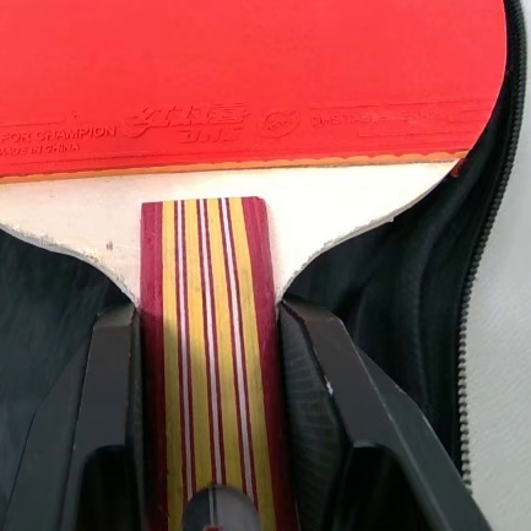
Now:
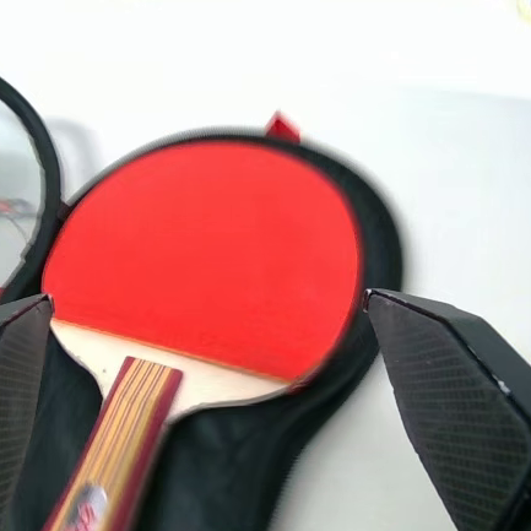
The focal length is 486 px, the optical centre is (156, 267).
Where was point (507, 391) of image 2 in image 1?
on the gripper
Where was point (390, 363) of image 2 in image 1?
on the gripper
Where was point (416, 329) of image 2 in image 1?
on the gripper
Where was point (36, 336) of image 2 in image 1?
on the gripper
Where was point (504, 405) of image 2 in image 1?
on the gripper
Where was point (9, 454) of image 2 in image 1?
on the gripper
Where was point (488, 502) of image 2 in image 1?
on the gripper
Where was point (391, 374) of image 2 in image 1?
on the gripper
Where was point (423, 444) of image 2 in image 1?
on the gripper
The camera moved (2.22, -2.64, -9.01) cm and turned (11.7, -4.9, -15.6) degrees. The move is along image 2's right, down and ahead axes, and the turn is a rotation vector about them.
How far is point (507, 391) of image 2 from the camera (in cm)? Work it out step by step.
Match in image 1: it moves with the camera, so can't triangulate
Depth ≈ 6.4 cm
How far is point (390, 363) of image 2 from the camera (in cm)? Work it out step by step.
Match in image 1: it moves with the camera, so can't triangulate
Depth ≈ 9.7 cm
